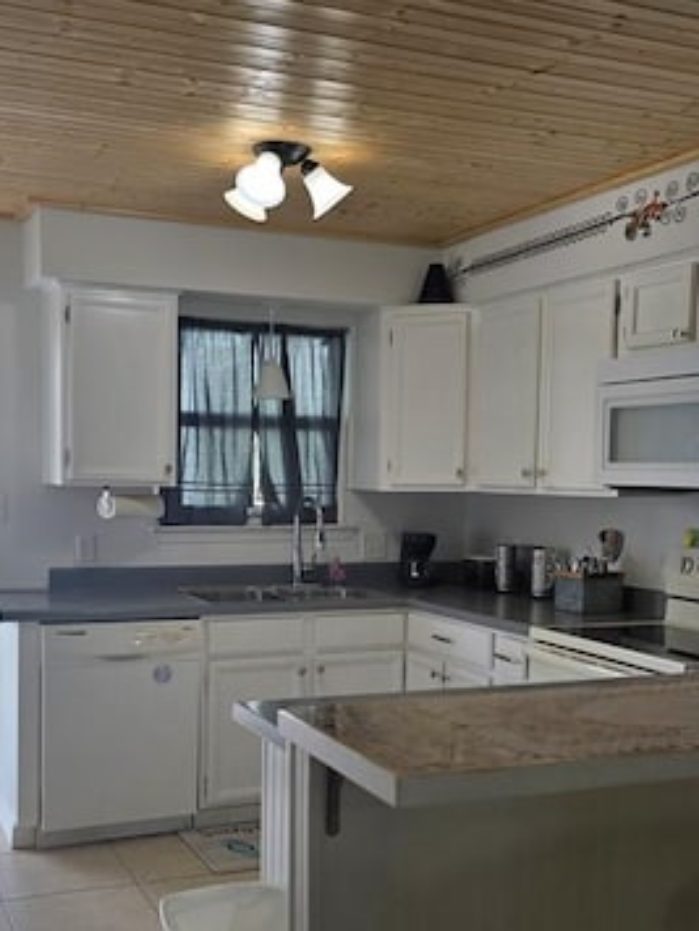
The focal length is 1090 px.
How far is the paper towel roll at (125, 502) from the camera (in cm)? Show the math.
Edges: (95, 505), (164, 505)
Real span: about 27.8 cm
Apparent span = 164 - 95 = 69 px
Distance = focal length * real span / apparent span = 1090 * 27.8 / 69 = 439.2 cm
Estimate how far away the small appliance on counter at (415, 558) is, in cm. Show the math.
Edges: (419, 531), (415, 586)
Real span: about 24.6 cm
Apparent span = sqrt((419 - 415)^2 + (586 - 531)^2) = 55 px
Distance = focal length * real span / apparent span = 1090 * 24.6 / 55 = 487.5 cm
